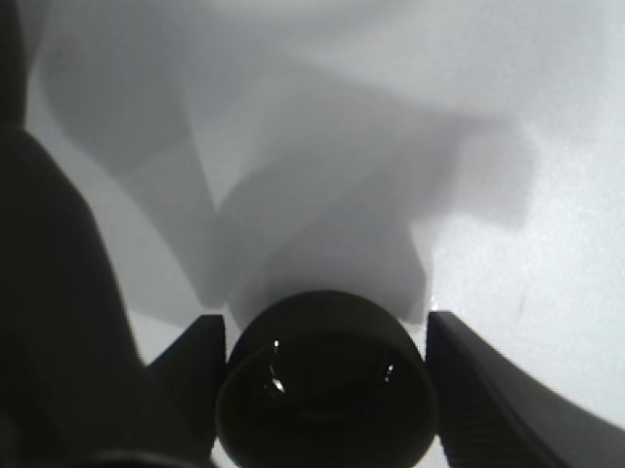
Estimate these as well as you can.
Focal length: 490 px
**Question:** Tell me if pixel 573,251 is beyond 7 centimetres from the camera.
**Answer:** Yes.

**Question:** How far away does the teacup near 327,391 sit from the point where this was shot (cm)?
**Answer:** Roughly 14.9 centimetres from the viewpoint.

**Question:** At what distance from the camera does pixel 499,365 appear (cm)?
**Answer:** Approximately 9.0 centimetres.

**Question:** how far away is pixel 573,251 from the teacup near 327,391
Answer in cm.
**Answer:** Roughly 8.3 centimetres in a straight line.

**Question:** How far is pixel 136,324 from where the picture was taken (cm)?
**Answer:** The camera is 15.2 centimetres from pixel 136,324.

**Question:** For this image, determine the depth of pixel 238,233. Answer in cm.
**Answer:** I'd estimate 14.0 centimetres.

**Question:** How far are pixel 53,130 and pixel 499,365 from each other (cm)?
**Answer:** It comes to 12.0 centimetres.

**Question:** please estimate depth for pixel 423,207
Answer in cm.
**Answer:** That's 13.7 centimetres.

